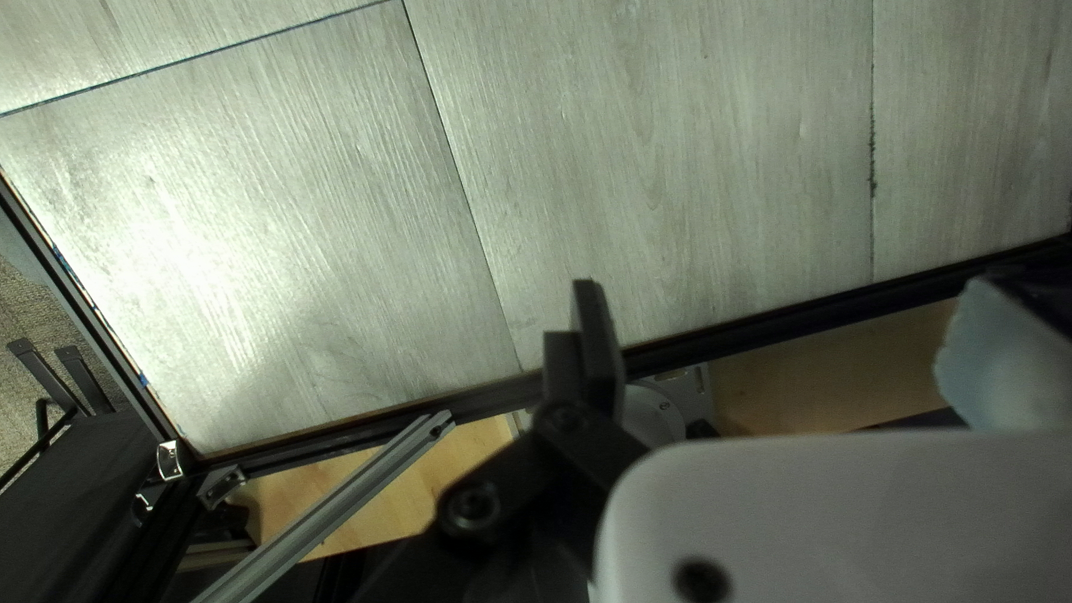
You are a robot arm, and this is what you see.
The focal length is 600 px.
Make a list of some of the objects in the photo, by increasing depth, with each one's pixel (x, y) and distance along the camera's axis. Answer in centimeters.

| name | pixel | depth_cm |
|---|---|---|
| light wooden board | [973, 98] | 44.1 |
| light wooden board | [703, 163] | 45.0 |
| light wooden board | [278, 231] | 45.3 |
| light wooden board | [857, 376] | 55.2 |
| light wooden board | [406, 507] | 59.5 |

